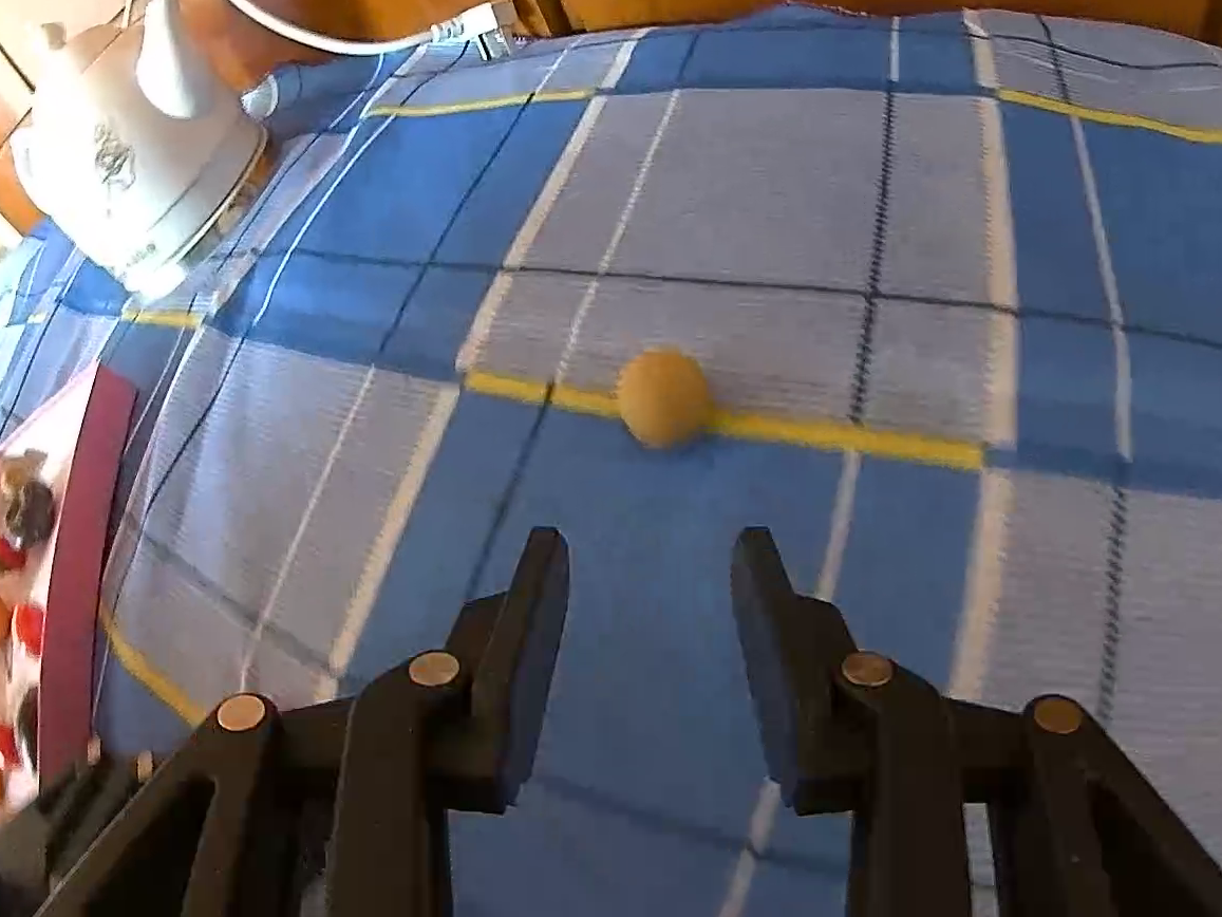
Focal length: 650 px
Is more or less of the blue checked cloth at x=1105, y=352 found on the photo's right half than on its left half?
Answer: More.
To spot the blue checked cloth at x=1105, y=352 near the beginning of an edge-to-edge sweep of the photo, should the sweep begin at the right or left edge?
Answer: Right.
